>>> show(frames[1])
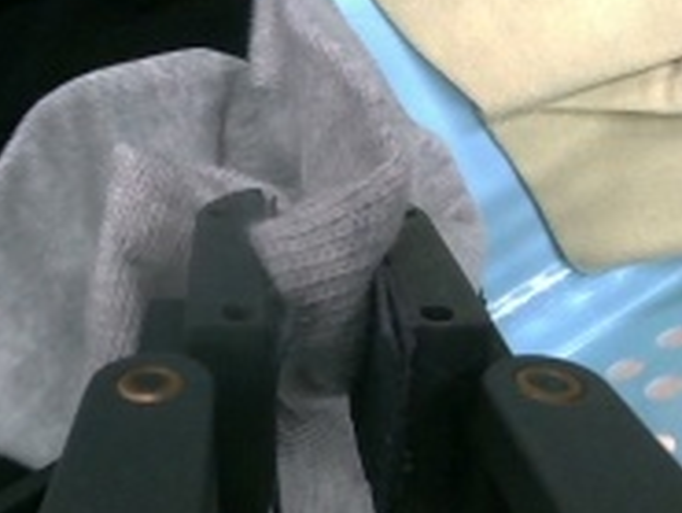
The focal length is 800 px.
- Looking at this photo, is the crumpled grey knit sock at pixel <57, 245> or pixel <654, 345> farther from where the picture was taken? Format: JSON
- {"result": "pixel <654, 345>"}
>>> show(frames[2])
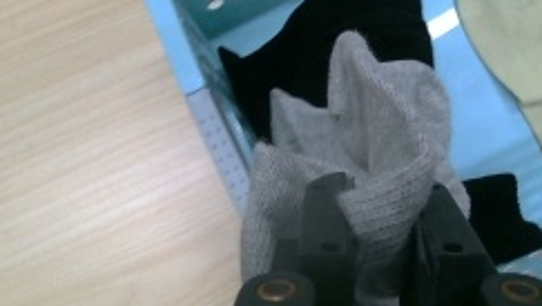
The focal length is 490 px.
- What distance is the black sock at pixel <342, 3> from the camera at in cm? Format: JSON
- {"result_cm": 27.8}
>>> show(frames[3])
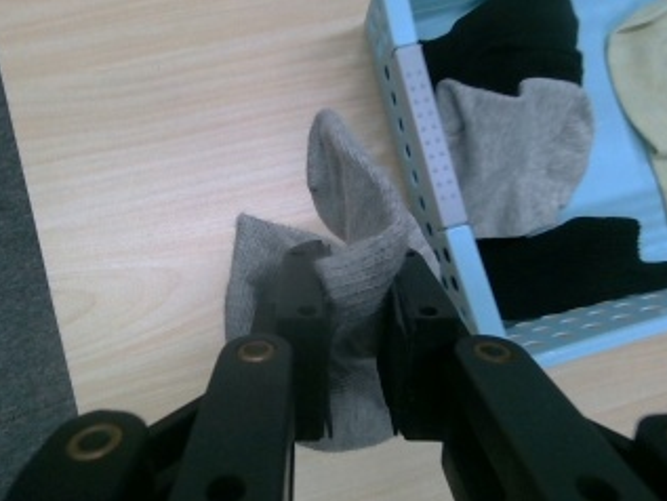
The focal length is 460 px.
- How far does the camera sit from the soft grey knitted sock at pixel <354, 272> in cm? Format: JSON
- {"result_cm": 9.1}
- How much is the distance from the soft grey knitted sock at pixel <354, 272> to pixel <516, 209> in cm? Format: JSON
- {"result_cm": 18.8}
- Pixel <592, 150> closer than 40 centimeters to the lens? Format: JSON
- {"result": true}
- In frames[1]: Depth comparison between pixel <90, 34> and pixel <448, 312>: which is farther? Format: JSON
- {"result": "pixel <90, 34>"}
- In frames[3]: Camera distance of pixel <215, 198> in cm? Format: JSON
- {"result_cm": 25.9}
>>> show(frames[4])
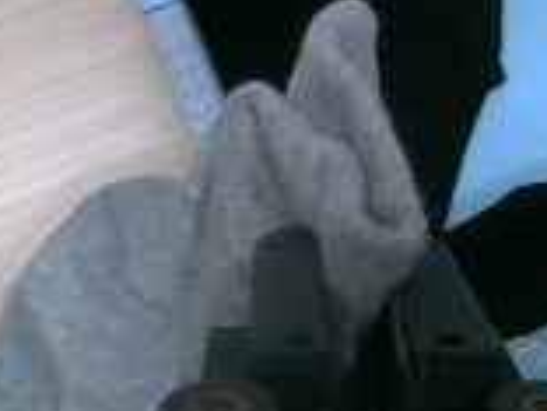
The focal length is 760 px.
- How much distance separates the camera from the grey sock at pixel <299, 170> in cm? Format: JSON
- {"result_cm": 10.4}
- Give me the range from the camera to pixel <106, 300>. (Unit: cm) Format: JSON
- {"result_cm": 26.5}
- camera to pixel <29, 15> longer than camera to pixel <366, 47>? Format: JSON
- {"result": true}
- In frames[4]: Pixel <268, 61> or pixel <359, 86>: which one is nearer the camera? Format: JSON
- {"result": "pixel <359, 86>"}
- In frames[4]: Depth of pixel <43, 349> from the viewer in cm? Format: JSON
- {"result_cm": 25.9}
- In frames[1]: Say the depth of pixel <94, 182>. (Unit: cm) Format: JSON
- {"result_cm": 15.5}
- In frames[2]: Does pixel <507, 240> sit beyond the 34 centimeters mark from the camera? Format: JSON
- {"result": false}
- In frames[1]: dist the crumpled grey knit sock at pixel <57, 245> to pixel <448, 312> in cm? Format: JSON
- {"result_cm": 9.2}
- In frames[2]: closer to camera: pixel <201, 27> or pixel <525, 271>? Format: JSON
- {"result": "pixel <525, 271>"}
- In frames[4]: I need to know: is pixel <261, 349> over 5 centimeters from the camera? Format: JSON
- {"result": true}
